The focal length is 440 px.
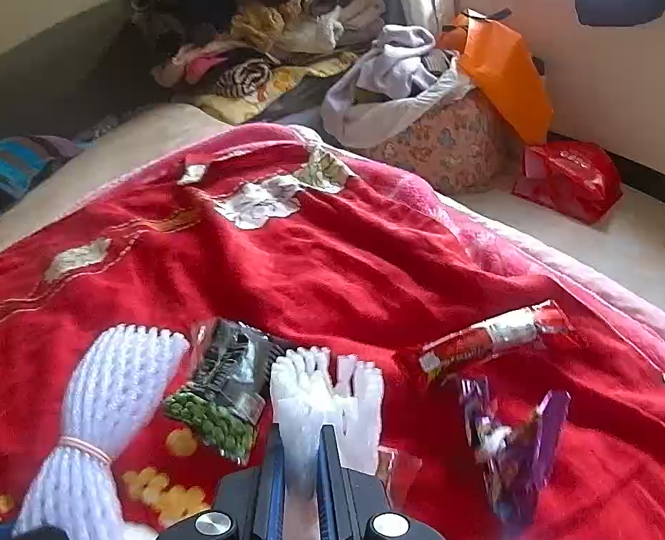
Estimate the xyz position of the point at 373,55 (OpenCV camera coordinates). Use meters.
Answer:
(0.145, -0.713, 1.325)

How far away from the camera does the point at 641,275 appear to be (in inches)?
37.08

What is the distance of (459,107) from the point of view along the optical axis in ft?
4.079

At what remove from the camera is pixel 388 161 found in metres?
1.389

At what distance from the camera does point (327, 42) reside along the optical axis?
150.8 centimetres

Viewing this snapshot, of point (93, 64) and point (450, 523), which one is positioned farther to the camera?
point (93, 64)

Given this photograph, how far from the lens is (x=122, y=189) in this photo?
0.675m

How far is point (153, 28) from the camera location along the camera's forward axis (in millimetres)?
1425

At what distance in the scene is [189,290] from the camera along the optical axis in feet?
1.135

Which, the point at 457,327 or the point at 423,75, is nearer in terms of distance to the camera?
the point at 457,327

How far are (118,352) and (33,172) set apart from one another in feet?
4.686

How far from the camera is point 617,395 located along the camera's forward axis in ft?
0.608

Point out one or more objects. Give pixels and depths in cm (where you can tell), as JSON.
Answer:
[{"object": "crinkled purple wrapper", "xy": [517, 441], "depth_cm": 16.3}, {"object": "red wrapper", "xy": [496, 338], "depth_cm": 20.8}, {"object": "green-pea snack packet", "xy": [225, 395]}]

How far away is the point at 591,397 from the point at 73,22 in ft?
7.866

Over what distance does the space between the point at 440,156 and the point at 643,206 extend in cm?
70.5

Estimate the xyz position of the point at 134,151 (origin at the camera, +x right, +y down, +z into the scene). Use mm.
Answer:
(-515, -330, 1051)

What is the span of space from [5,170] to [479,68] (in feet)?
5.140
